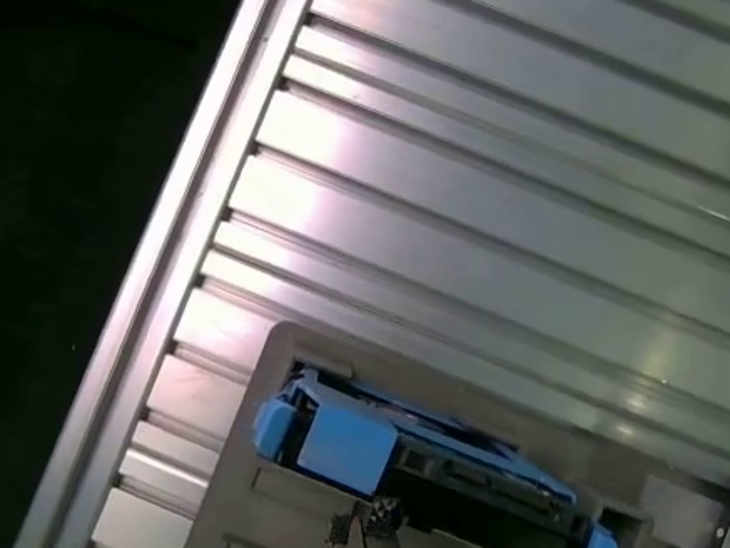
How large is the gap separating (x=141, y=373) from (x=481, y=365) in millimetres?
188

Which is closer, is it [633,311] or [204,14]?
[633,311]

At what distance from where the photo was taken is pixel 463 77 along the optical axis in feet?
1.23

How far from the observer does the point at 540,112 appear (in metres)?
0.38

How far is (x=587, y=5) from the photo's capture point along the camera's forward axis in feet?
1.24

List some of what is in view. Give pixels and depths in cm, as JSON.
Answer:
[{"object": "blue carrier", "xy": [326, 445], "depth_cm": 20.4}]

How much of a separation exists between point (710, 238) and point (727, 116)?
69 millimetres

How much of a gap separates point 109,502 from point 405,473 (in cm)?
21.9

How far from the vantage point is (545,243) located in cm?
37.2

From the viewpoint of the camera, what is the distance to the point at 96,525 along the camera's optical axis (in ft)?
1.17

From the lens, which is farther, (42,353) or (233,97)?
(42,353)

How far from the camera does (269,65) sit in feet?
1.21

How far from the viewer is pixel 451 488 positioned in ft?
0.69

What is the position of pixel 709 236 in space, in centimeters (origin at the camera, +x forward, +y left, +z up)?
(37.6, -19.0, 2.1)

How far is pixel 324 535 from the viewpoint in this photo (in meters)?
0.35

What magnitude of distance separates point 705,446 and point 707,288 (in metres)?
0.09

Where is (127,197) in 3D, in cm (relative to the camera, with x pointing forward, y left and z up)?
(117.1, 43.0, 13.8)

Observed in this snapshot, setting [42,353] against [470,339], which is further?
[42,353]
